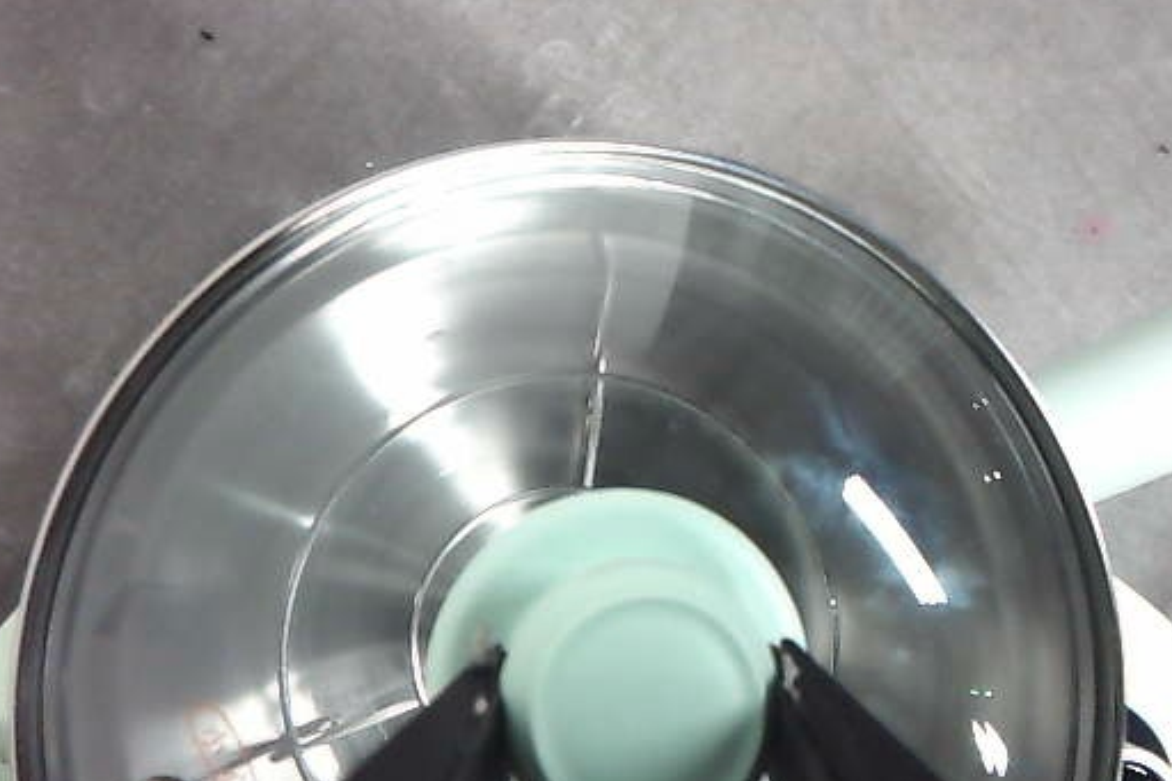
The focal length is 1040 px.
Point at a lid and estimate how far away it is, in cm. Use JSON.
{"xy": [605, 411], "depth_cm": 18.3}
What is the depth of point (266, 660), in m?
0.165
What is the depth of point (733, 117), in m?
0.318
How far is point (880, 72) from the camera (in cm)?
32.6
